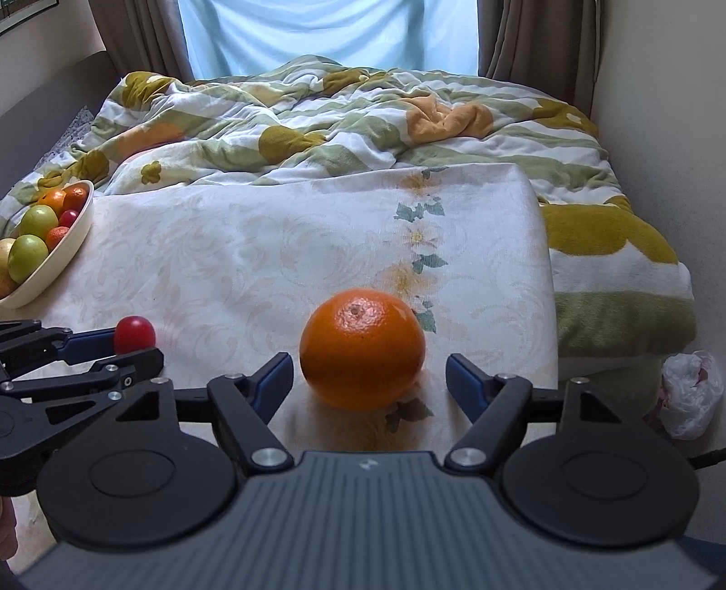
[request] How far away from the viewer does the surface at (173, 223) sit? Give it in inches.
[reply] 10.2 inches
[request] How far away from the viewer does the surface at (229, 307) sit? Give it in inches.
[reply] 7.9 inches
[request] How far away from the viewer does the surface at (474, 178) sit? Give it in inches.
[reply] 9.8 inches
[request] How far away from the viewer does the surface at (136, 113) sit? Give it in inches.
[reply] 32.6 inches
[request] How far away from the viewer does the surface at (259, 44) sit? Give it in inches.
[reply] 46.1 inches
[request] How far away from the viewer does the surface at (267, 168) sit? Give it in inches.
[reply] 25.0 inches
